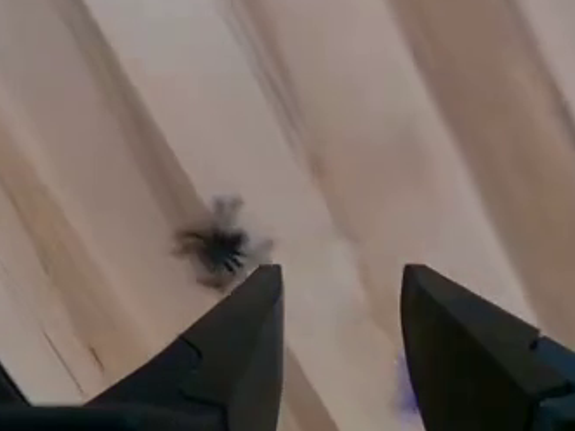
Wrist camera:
What's the 3D distance the surface at x=417, y=119 to the surface at x=75, y=145? Give it in inches. 4.7in.
Checking: how far is the surface at x=131, y=131 from my camera right now? Give it in inches. 7.6in.
What's the camera depth reading for the surface at x=469, y=92? Give it in inches. 7.7in.
please estimate depth for the surface at x=167, y=131
Give it in inches. 7.6in.
